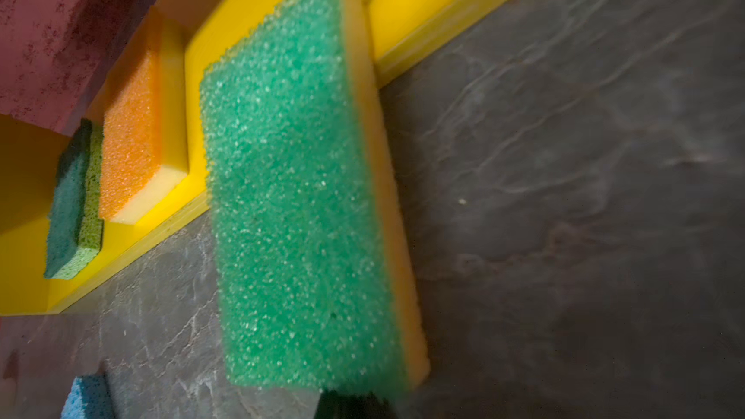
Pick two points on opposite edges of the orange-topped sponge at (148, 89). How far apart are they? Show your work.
True span ≈ 12.3 cm
Edges: (142, 217), (152, 9)
Span in pixels = √((152 - 142)² + (217 - 9)²) = 208 px
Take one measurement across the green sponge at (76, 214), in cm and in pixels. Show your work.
True span ≈ 12.8 cm
Edges: (70, 279), (87, 120)
Span in pixels = √((87 - 70)² + (279 - 120)²) = 160 px
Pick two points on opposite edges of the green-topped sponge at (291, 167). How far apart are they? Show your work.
True span ≈ 11.4 cm
Edges: (264, 22), (332, 389)
Span in pixels = √((332 - 264)² + (389 - 22)²) = 373 px
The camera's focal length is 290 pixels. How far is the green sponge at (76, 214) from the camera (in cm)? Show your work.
Depth = focal length · true span / span in pixels = 290 · 12.8 / 160 = 23.2 cm
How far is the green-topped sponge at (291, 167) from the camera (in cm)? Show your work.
Depth = focal length · true span / span in pixels = 290 · 11.4 / 373 = 8.9 cm
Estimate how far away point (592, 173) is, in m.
0.070
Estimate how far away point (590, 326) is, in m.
0.066
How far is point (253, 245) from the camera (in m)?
0.099
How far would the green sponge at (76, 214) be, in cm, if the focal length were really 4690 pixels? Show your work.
Depth = focal length · true span / span in pixels = 4690 · 12.8 / 160 = 375.2 cm
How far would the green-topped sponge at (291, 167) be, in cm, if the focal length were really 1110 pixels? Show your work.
Depth = focal length · true span / span in pixels = 1110 · 11.4 / 373 = 33.9 cm
